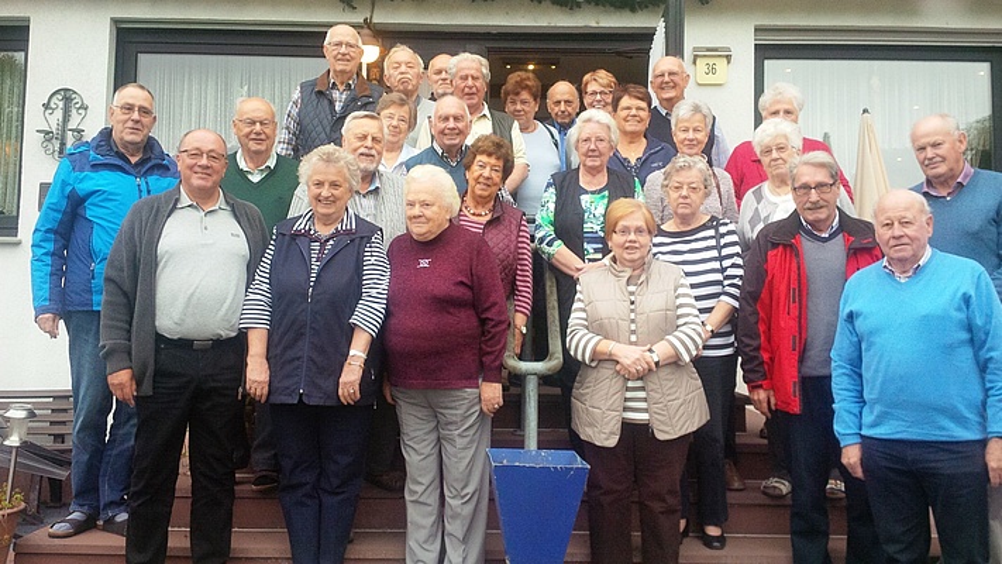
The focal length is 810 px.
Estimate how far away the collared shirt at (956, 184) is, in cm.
352.5
